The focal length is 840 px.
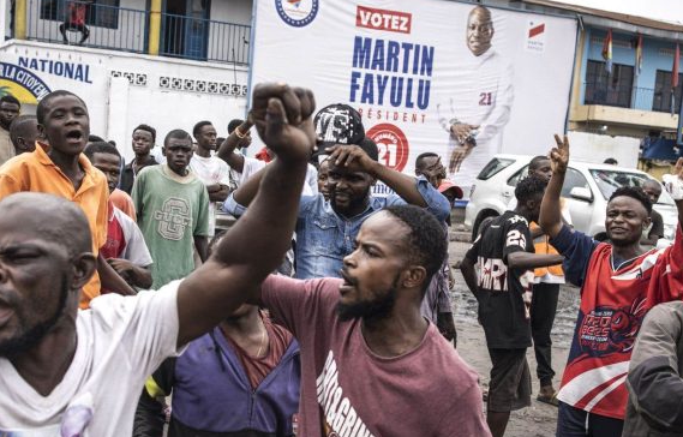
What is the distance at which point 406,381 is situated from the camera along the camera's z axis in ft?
7.47

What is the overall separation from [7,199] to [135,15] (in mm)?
21015

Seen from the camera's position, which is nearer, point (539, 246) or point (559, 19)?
point (539, 246)

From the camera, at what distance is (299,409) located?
2.57m

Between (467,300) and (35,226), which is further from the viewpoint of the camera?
(467,300)

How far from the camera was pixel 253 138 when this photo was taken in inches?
513

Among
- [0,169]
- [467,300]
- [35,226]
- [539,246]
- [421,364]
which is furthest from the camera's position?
[467,300]

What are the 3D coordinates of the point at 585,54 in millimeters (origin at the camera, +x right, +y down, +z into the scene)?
(8916, -5987, 30909)

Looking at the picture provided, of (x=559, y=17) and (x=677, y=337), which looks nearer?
(x=677, y=337)

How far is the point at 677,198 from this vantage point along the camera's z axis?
394 cm

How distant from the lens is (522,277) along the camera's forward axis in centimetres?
562

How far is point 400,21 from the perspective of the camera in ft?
52.3

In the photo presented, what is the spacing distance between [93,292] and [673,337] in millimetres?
2527

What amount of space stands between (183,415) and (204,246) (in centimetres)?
370

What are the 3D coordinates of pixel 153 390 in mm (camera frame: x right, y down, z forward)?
(-635, 581, 2811)

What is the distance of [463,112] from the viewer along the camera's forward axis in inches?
660

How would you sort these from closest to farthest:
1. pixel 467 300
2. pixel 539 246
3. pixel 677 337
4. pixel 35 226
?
pixel 35 226, pixel 677 337, pixel 539 246, pixel 467 300

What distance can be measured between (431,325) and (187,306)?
34.1 inches

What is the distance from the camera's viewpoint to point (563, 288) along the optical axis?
39.9 ft

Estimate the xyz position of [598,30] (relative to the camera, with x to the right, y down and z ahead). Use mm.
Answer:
(9389, -6858, 30906)

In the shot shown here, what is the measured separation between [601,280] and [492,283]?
1.33 m

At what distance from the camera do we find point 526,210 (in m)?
5.76

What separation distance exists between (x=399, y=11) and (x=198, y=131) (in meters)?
8.81
